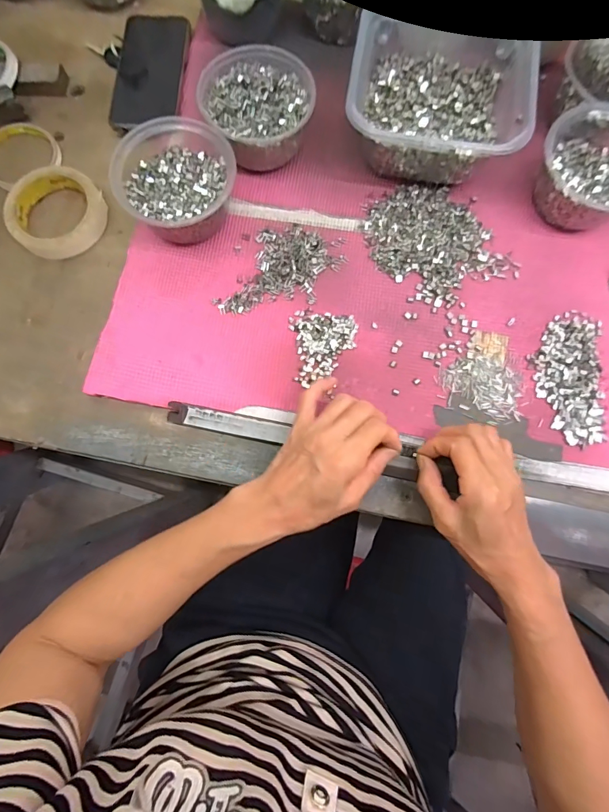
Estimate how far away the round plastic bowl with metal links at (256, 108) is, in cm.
41.8
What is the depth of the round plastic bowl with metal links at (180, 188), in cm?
39.8
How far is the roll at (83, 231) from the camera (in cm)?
42.2
